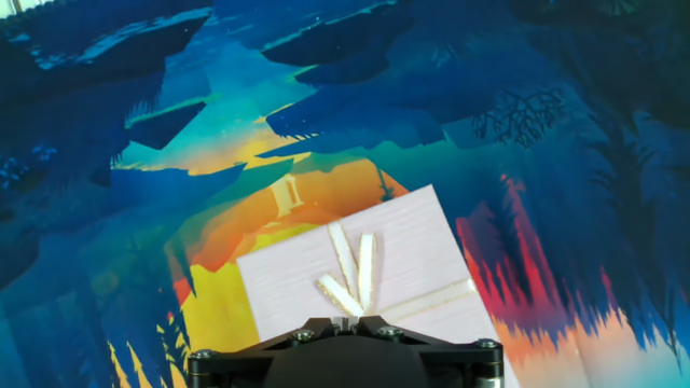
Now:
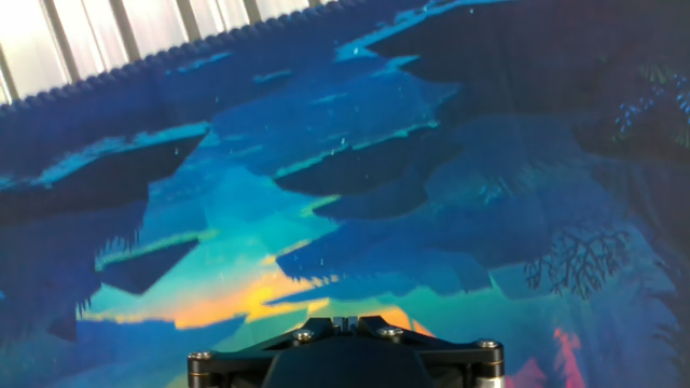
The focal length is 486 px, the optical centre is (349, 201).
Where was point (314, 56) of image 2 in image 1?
out of view
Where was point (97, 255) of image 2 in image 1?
[126, 117]
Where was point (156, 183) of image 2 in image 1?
[171, 57]
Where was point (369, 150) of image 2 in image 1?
[339, 26]
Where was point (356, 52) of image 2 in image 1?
out of view
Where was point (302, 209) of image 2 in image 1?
[286, 76]
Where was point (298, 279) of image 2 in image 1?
[284, 135]
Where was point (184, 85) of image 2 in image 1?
out of view
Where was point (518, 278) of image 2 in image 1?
[468, 131]
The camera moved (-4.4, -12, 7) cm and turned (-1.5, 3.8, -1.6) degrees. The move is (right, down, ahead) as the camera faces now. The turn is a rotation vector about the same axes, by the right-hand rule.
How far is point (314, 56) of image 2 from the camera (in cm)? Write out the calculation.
In image 1: out of view, so can't triangulate
Depth ≈ 31.7 cm
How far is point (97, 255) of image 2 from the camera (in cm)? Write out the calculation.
In image 1: (126, 117)
Lens distortion: small
Without the rotation = (126, 117) rotated by (1.5, -3.8, 1.6) degrees = (87, 94)
Shift in y = 94 - 255 = -161 px
Pixels from centre = 94 - 201 = -107 px
Depth = (focal length · move down - pixels from centre · move ahead) / shift = (486 · (-12) - (-107) · 7) / (-161) = (-5832 - (-749)) / (-161) = -5083 / (-161) = 31.6 cm
